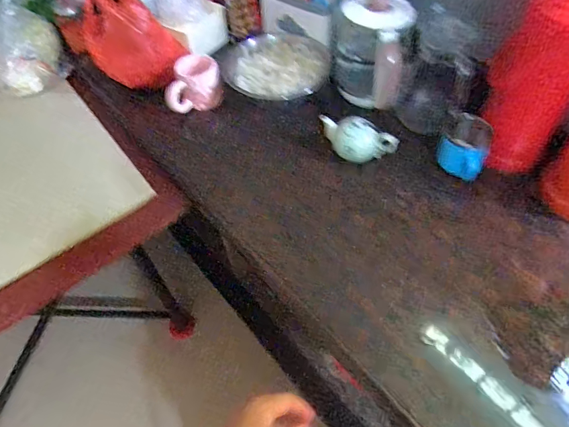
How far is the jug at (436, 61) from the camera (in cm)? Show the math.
Edge pixels: (452, 14), (421, 134)
Physical size ≈ 23.4 cm
Apparent size = √((452 - 421)² + (134 - 14)²) = 124 px
Focal length ≈ 410 px
Distance = focal length · physical size / apparent size = 410 · 23.4 / 124 = 77.4 cm
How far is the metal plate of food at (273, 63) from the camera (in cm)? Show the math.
Edge pixels: (218, 63), (330, 63)
Physical size ≈ 24.7 cm
Apparent size = 330 - 218 = 112 px
Distance = focal length · physical size / apparent size = 410 · 24.7 / 112 = 90.4 cm
